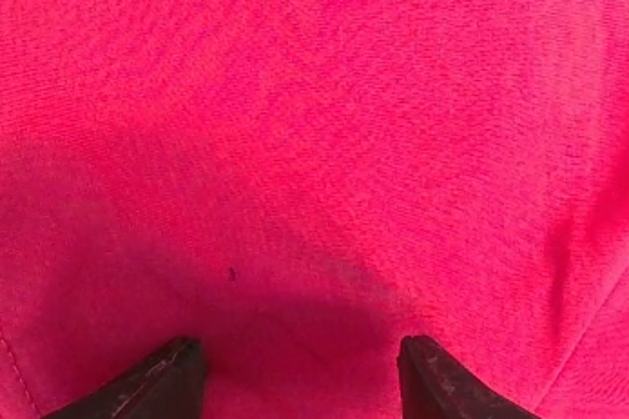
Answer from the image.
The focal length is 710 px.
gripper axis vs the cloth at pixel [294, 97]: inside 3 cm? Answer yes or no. no
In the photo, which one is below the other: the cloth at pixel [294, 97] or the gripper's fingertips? The gripper's fingertips.
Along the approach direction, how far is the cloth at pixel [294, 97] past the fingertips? 2.0 cm.
